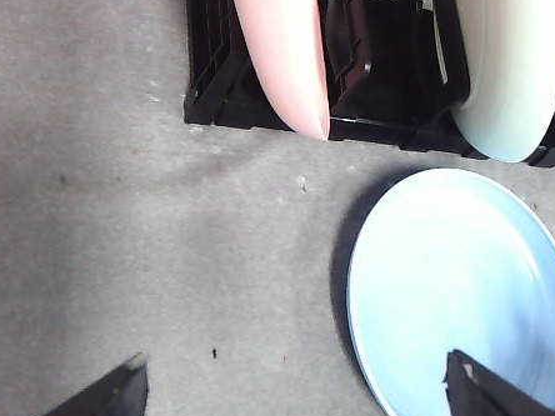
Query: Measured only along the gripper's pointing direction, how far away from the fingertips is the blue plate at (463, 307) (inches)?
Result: ~10.0in
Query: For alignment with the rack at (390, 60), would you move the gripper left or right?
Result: right
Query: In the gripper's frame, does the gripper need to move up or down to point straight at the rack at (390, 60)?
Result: up
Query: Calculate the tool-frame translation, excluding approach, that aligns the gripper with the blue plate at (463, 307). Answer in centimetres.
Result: right 11.5cm; down 11.8cm
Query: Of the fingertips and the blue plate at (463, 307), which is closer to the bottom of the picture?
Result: the fingertips
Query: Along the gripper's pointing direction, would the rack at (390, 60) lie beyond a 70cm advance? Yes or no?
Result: no
